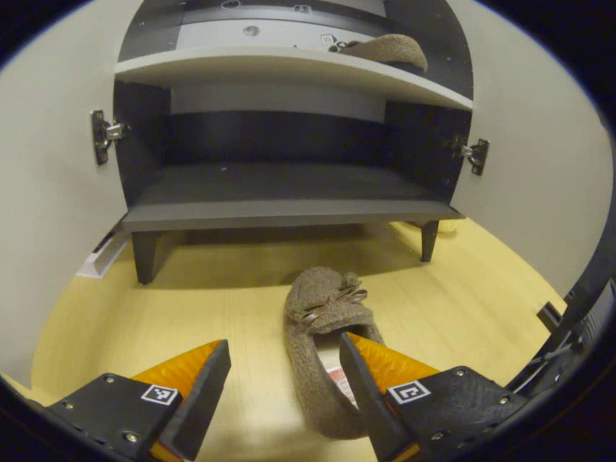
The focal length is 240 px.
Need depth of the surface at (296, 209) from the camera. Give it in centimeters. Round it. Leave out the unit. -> 21
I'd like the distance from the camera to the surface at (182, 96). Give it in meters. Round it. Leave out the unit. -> 0.27
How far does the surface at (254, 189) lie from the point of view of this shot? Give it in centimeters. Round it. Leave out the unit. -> 25
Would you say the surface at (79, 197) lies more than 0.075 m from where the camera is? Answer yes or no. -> Yes.
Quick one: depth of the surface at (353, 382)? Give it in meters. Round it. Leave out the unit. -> 0.10
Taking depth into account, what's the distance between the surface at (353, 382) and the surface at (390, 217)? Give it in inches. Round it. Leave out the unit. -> 7
